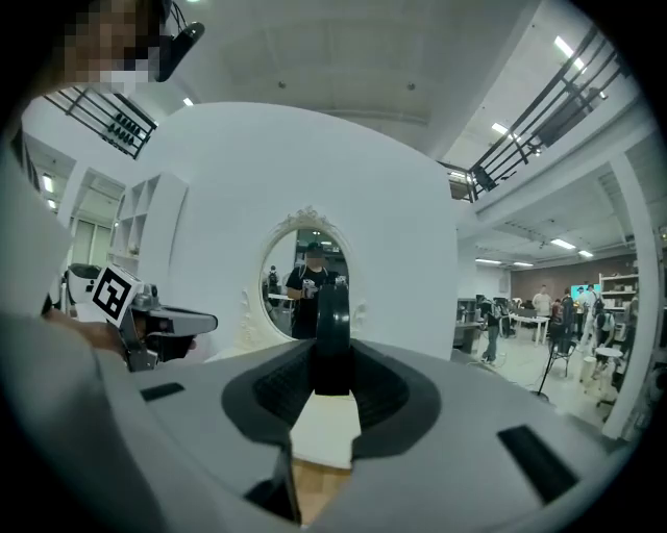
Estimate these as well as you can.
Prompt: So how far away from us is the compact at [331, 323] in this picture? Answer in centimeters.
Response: approximately 10.0 cm

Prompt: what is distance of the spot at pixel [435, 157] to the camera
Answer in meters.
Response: approximately 3.662 m

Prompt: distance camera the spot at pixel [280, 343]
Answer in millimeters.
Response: approximately 710 mm

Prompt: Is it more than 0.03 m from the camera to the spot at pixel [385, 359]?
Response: yes

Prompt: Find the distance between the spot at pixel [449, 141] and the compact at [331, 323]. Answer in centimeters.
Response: approximately 537.5 cm

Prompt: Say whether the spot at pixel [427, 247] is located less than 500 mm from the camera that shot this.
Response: no

